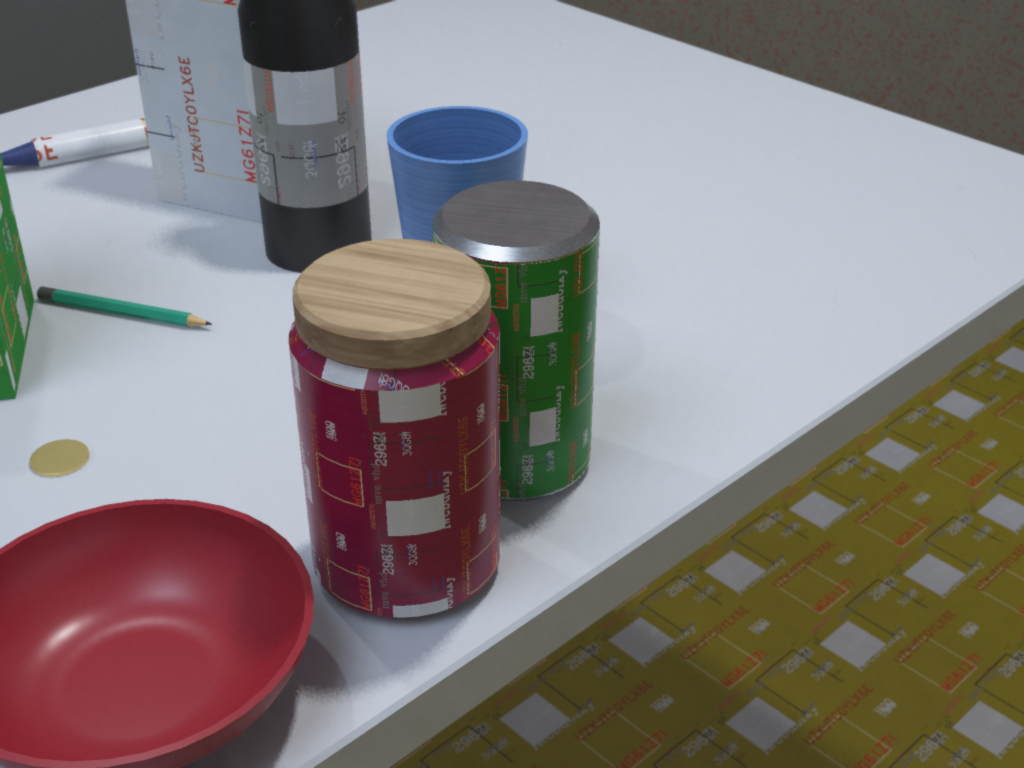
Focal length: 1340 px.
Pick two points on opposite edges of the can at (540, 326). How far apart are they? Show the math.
Actual size ≈ 13.0 cm
Endpoints: (503, 181), (580, 476)
Apparent size = sqrt((580 - 503)^2 + (476 - 181)^2) = 305 px
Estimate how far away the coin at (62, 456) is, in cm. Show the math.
Actual size ≈ 2.5 cm
Endpoints: (31, 467), (87, 448)
Apparent size = sqrt((87 - 31)^2 + (467 - 448)^2) = 59 px
Depth = focal length * actual size / apparent size = 1340 * 2.5 / 59 = 56.8 cm
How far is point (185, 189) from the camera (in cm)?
79.4
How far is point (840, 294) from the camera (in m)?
0.716
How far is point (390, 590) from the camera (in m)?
0.497
